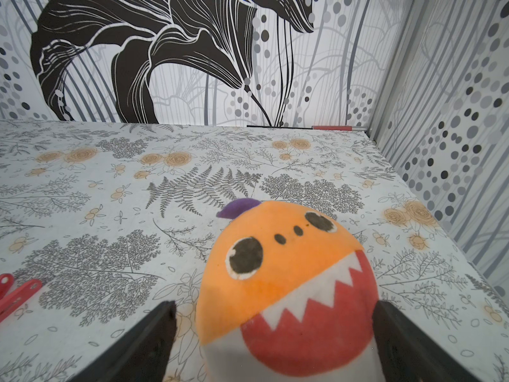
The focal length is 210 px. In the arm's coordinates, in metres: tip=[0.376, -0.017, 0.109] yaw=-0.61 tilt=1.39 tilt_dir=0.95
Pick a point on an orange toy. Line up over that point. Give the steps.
Orange toy: pixel (269, 264)
Where the gripper would land: (275, 319)
Gap right in the image ~ -0.004 m
Gap up in the image ~ 0.023 m
Image right, in the arm's axes = (cos(yaw), sin(yaw)) = (cos(-0.61), sin(-0.61)) = (0.820, -0.573)
Image up, in the arm's axes = (-sin(yaw), cos(yaw)) = (0.573, 0.820)
Move = gap right * image right + gap up * image up = -0.004 * (0.820, -0.573) + 0.023 * (0.573, 0.820) = (0.010, 0.021) m
New position = tip + move = (0.376, -0.017) + (0.010, 0.021) = (0.386, 0.004) m
Distance to move = sqrt(0.010**2 + 0.021**2) = 0.023 m
Lined up to begin with (within 0.02 m)? 0.023 >= 0.02, so no
